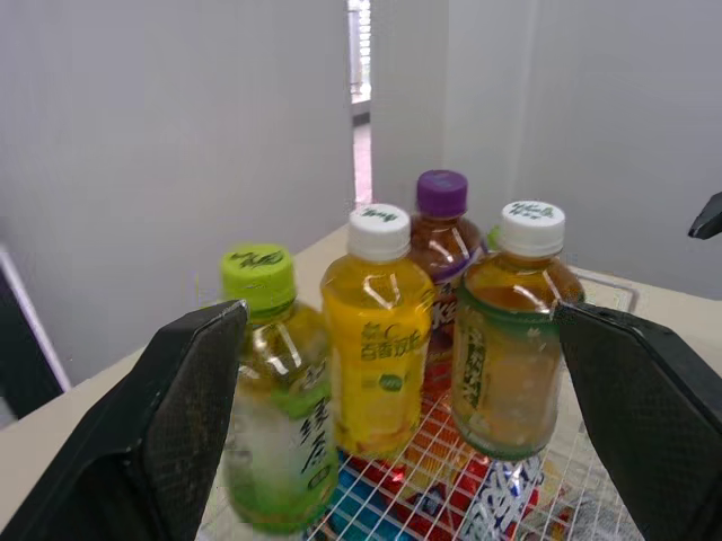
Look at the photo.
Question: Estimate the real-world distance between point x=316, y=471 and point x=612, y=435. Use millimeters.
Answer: Roughly 171 mm.

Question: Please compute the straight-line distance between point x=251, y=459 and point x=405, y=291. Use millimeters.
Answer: Roughly 110 mm.

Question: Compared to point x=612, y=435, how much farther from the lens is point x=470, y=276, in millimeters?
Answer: Roughly 151 mm.

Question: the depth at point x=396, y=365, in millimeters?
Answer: Roughly 233 mm.

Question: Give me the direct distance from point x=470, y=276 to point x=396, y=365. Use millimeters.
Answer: Roughly 60 mm.

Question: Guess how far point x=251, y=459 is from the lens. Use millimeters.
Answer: Roughly 211 mm.

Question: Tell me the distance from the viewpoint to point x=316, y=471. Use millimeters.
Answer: Roughly 220 mm.

